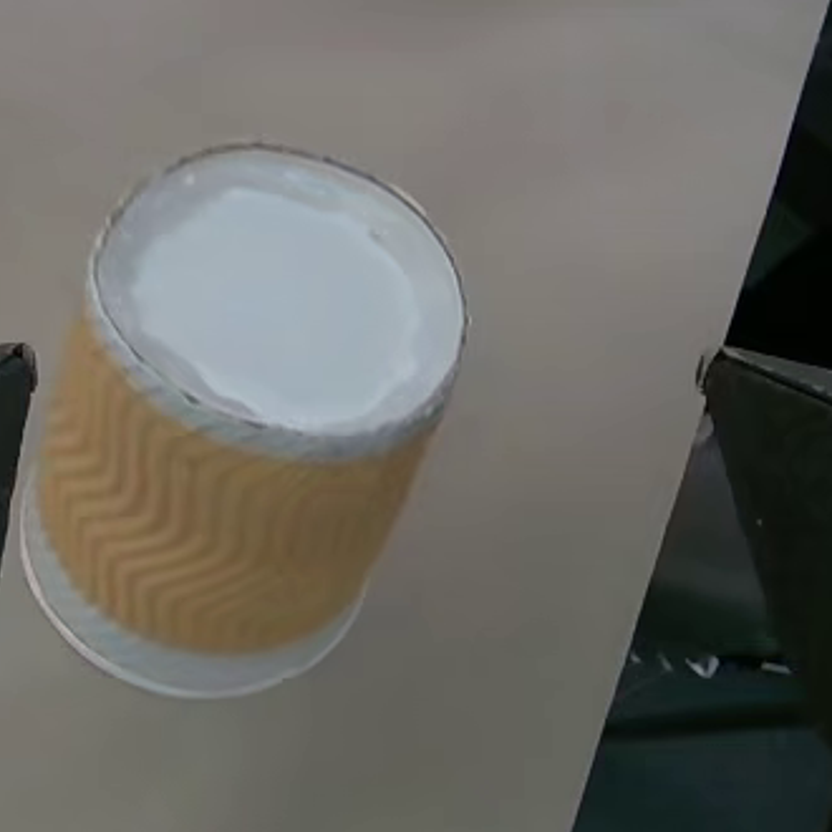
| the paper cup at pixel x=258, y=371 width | 2.2 in |
